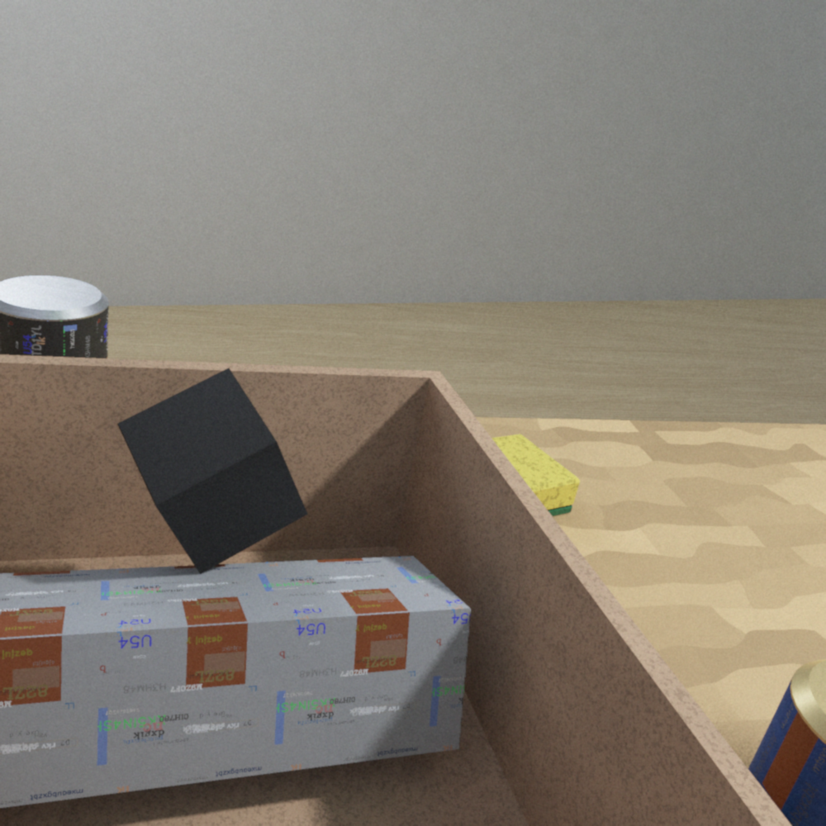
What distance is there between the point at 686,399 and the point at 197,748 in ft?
8.600

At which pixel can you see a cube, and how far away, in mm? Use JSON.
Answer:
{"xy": [213, 470], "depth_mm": 339}

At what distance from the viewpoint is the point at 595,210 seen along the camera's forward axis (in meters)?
3.384

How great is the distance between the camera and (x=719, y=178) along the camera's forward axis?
11.954ft

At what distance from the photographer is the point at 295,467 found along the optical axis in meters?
0.480

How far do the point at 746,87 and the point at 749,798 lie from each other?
12.368 ft

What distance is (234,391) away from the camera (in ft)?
1.205

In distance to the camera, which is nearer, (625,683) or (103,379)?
(625,683)

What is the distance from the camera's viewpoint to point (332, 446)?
0.481 metres

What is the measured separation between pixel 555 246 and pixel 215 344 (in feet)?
5.004

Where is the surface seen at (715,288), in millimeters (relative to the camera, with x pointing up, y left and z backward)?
(586, -1427, -3965)

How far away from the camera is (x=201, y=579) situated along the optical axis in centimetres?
36.5

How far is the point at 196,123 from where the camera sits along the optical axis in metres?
2.480

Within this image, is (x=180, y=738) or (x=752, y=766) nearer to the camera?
(x=752, y=766)

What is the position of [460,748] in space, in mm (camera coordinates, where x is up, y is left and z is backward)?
(-156, -22, -391)

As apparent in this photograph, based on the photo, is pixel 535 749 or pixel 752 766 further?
pixel 535 749

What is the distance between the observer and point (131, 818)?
0.330m

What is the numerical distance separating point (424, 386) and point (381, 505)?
8.2 cm
